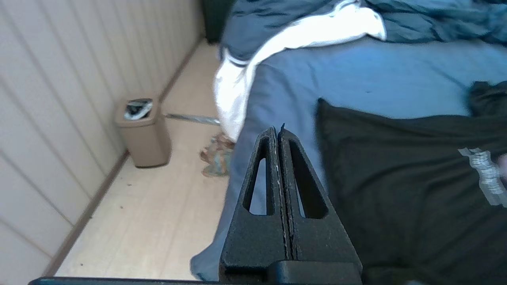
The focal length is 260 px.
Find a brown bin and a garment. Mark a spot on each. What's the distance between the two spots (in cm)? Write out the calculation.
Brown bin: pixel (145, 133), depth ~ 111.8 cm
Garment: pixel (416, 169), depth ~ 49.9 cm
Offset across the image ~ 79.3 cm
Depth offset = 111.8 - 49.9 = 61.9 cm
Total distance = sqrt(offset across the image**2 + depth offset**2) = sqrt(79.3**2 + 61.9**2) = 100.6 cm
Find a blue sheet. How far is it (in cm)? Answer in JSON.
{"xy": [393, 80], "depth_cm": 75.6}
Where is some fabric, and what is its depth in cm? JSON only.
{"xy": [354, 21], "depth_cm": 91.0}
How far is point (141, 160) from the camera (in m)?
1.23
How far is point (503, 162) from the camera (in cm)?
52.1
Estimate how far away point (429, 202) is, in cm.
45.3
